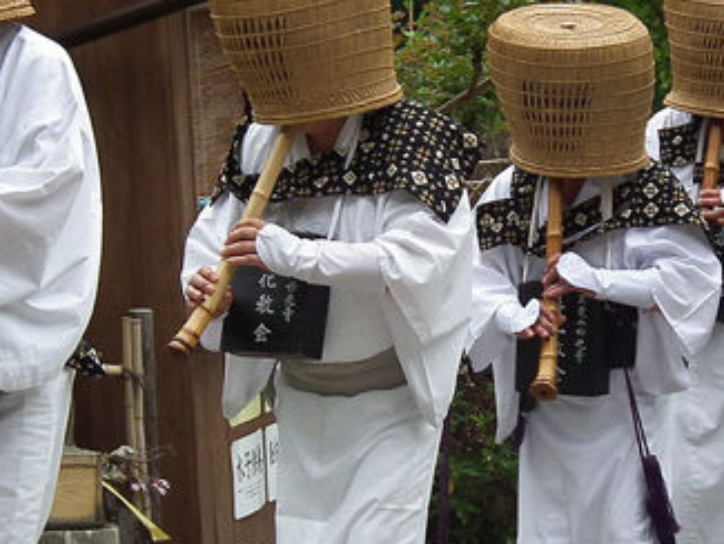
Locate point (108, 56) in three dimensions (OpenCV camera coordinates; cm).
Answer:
(-108, -91, 954)

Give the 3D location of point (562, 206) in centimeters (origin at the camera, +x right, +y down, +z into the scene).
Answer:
(67, -22, 744)

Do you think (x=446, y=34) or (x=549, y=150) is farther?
(x=446, y=34)

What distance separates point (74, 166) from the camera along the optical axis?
5057 millimetres

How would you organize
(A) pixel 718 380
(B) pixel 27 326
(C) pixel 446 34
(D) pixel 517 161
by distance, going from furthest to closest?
(C) pixel 446 34 > (A) pixel 718 380 > (D) pixel 517 161 > (B) pixel 27 326

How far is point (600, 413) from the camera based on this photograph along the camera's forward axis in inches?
291

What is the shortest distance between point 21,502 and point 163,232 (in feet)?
14.9

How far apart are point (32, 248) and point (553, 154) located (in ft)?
8.94

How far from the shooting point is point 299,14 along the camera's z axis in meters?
6.43

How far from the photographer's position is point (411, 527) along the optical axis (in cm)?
638

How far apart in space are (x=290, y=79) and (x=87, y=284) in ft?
4.94

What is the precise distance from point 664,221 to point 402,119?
4.04ft

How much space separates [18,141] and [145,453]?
355 centimetres

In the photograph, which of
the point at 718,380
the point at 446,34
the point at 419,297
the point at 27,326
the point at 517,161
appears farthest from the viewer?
the point at 446,34

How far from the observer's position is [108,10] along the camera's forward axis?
31.1 feet

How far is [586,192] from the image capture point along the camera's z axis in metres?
7.47

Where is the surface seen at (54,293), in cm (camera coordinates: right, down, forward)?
(-69, 5, 505)

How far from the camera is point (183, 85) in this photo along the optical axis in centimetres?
954

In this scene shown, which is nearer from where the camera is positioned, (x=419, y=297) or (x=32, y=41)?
(x=32, y=41)

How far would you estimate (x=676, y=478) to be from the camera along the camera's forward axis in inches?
349

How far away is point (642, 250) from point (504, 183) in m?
0.56

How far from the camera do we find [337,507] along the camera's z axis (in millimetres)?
6408

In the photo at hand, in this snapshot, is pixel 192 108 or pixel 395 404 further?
pixel 192 108
